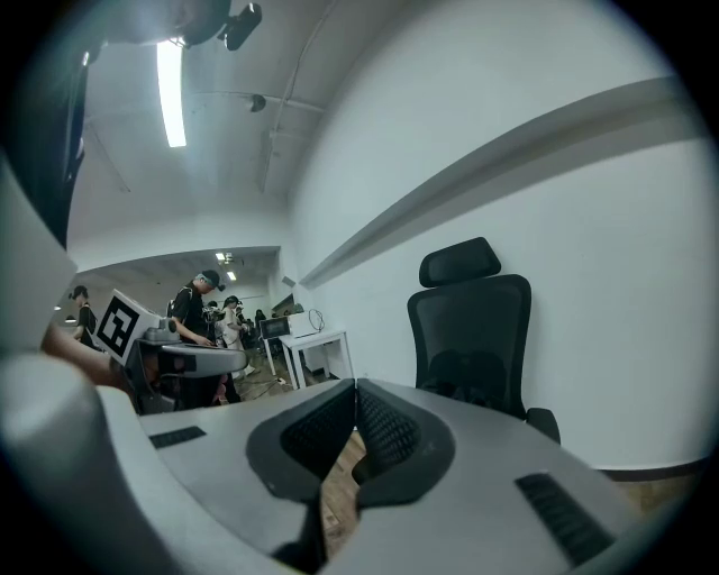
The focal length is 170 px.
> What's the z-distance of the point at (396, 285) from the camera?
104.5 cm
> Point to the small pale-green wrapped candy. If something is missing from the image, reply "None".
None
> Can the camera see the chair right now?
yes
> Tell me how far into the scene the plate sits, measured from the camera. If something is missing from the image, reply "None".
None
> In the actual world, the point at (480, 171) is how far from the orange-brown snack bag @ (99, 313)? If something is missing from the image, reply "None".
None
